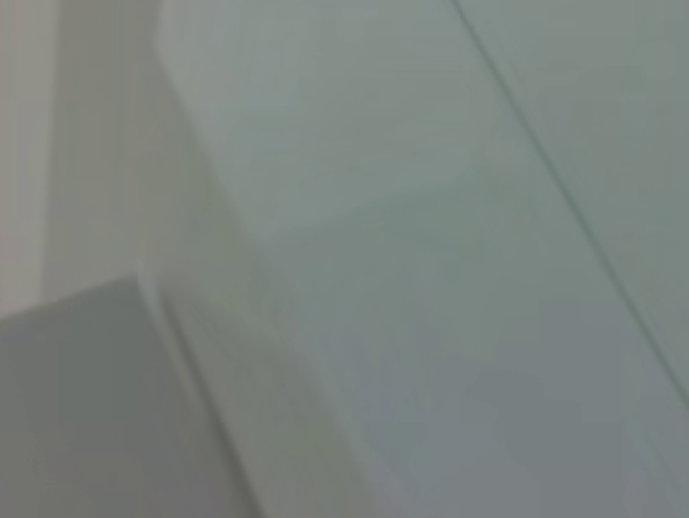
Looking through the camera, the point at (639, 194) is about 25.5 in away.
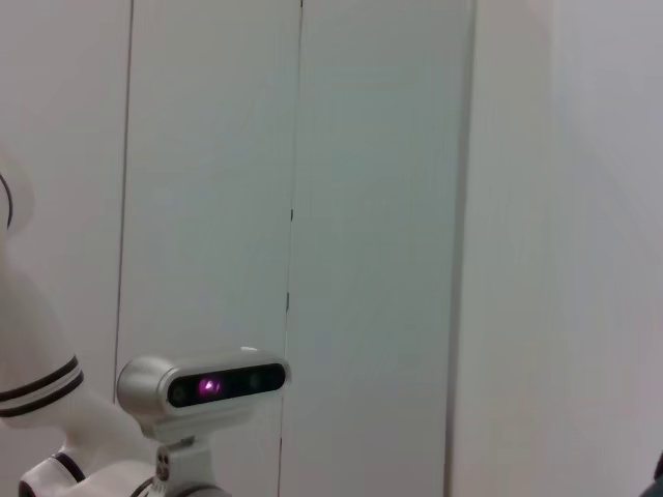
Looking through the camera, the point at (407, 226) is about 53.8 in away.
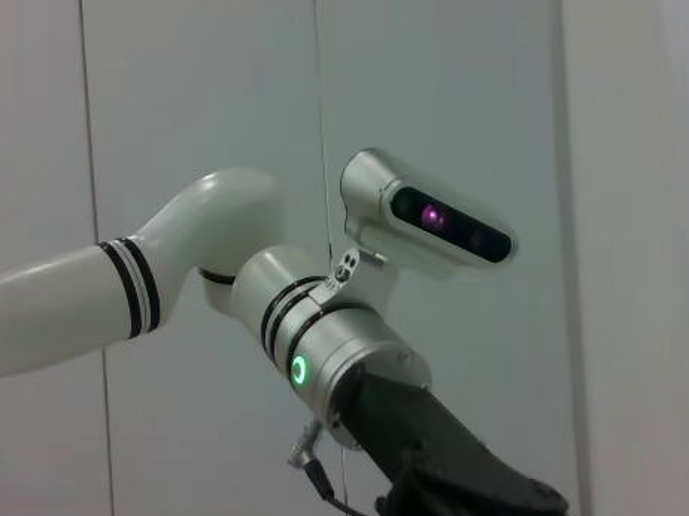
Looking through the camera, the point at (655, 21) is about 40.1 in away.
